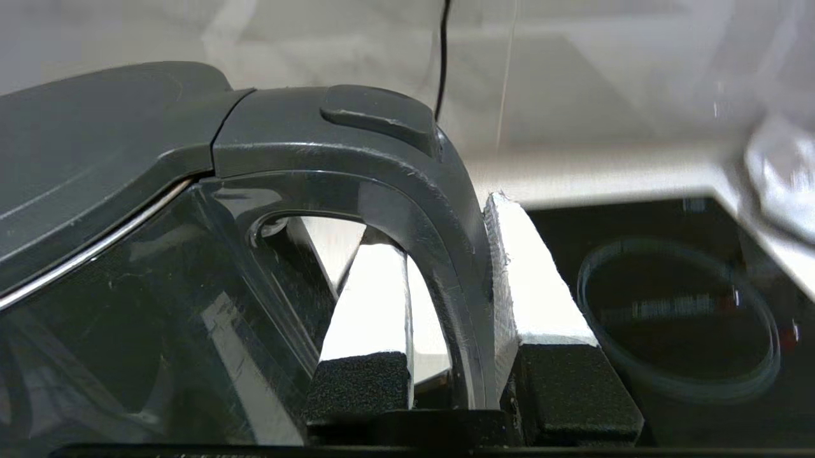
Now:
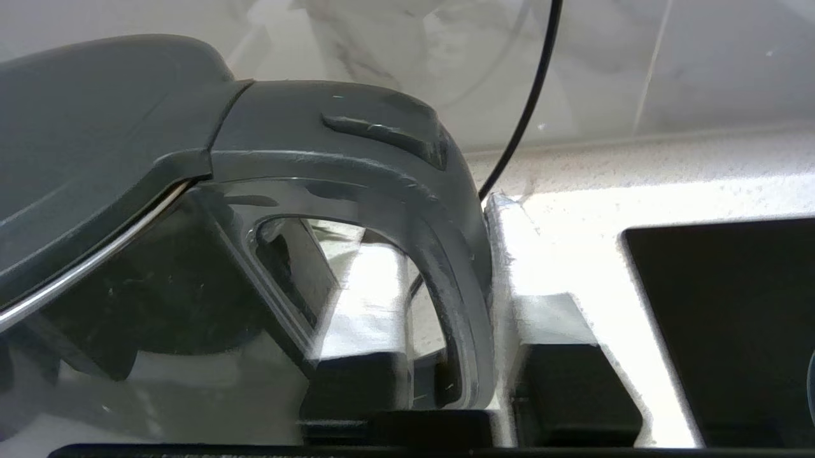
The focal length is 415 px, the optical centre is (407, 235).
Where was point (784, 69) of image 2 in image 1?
[572, 113]
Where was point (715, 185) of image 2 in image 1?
[545, 182]
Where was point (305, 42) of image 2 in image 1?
[285, 83]
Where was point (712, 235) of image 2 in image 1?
[541, 210]
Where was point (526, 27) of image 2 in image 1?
[426, 82]
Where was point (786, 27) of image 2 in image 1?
[567, 90]
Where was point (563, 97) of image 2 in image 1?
[451, 124]
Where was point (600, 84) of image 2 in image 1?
[472, 117]
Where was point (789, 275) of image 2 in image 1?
[578, 230]
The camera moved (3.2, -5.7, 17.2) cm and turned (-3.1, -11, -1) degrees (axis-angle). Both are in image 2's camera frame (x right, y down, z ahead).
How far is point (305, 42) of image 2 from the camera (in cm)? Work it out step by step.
In image 1: (285, 83)
Lens distortion: small
Corrected for the turn = (285, 83) rotated by (3.1, 11, 1) degrees = (369, 62)
Disparity in x = 369 − 305 = 64 px
Pixels from centre = 369 − 407 = -38 px
Depth = (focal length × move right − pixels from centre × move ahead) / disparity = (415 × 3.2 − (-38) × 17.2) / 64 = (1328 − (-653.6)) / 64 = 1981.6 / 64 = 31.0 cm
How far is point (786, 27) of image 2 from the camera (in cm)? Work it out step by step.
In image 1: (567, 90)
Lens distortion: small
Corrected for the turn = (567, 90) rotated by (3.1, 11, 1) degrees = (675, 52)
Disparity in x = 675 − 786 = -111 px
Pixels from centre = 675 − 407 = 268 px
Depth = (focal length × move right − pixels from centre × move ahead) / disparity = (415 × 3.2 − 268 × 17.2) / (-111) = (1328 − 4609.6) / (-111) = -3281.6 / (-111) = 29.6 cm
